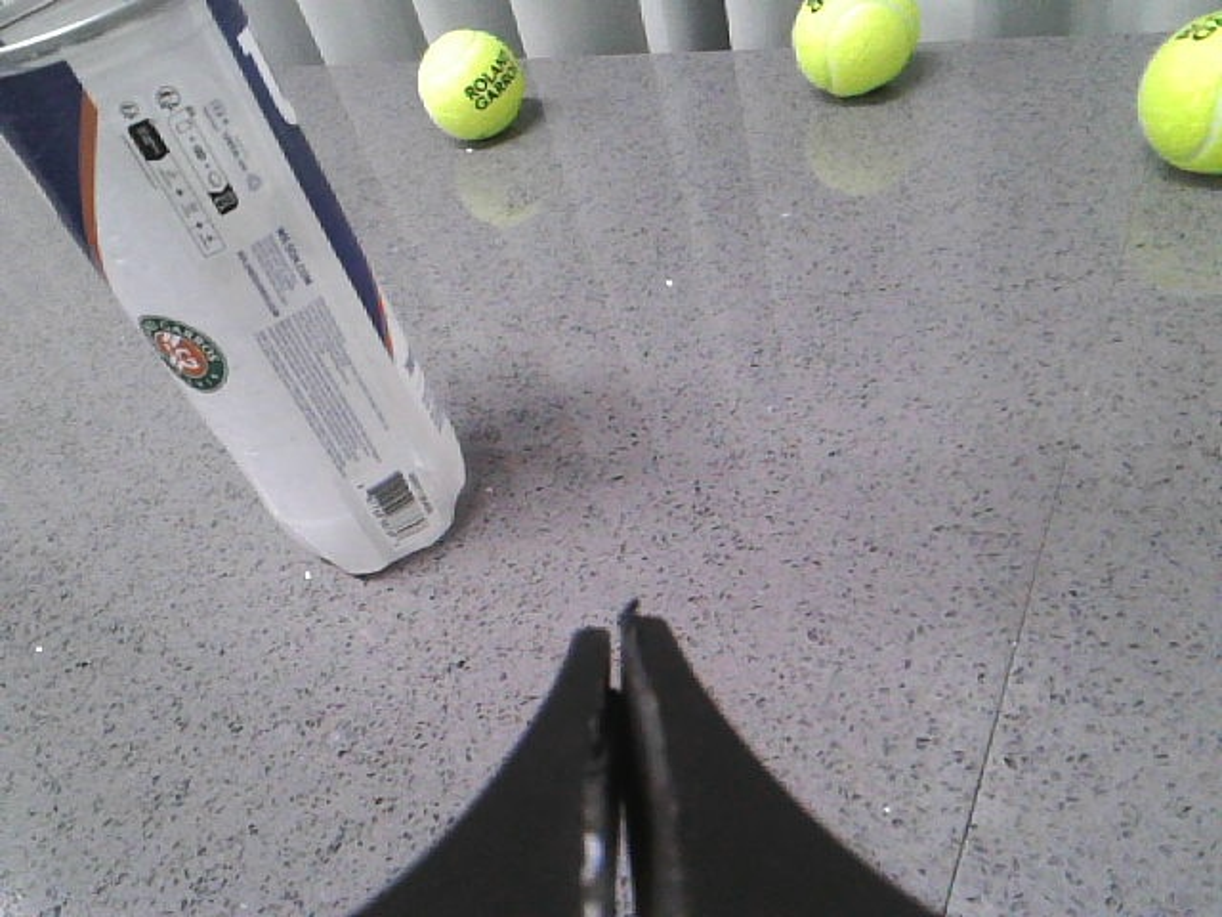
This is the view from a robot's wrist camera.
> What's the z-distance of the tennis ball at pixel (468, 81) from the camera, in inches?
23.0 in from the camera.
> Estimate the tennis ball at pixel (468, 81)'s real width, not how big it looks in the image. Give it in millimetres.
It's about 65 mm across.
